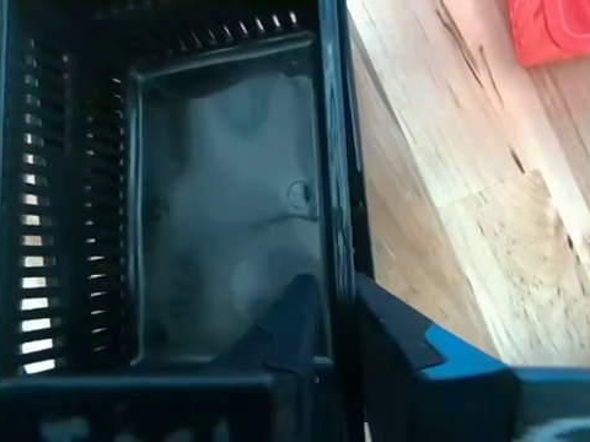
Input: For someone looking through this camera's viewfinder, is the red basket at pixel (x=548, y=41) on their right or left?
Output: Right.
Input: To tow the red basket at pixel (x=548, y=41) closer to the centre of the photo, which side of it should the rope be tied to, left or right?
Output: Left.
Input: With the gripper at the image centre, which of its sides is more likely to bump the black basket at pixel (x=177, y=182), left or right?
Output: Left.
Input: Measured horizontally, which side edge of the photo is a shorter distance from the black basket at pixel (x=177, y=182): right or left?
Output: Left.
